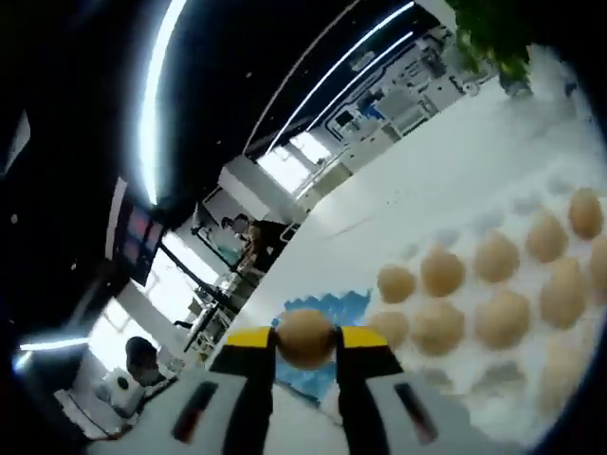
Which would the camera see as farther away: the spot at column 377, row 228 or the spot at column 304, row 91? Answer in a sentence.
The spot at column 304, row 91 is more distant.

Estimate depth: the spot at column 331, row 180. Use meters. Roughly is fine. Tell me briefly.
About 3.5 m from the camera.

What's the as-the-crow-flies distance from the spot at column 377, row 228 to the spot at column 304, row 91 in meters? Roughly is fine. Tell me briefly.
Estimated: 5.2 m.

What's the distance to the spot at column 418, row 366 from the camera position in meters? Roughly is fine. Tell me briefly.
Roughly 0.1 m.

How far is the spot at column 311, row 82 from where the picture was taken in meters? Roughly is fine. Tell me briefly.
Estimated at 3.9 m.

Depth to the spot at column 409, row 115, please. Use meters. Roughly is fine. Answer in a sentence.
The spot at column 409, row 115 sits about 1.8 m away.

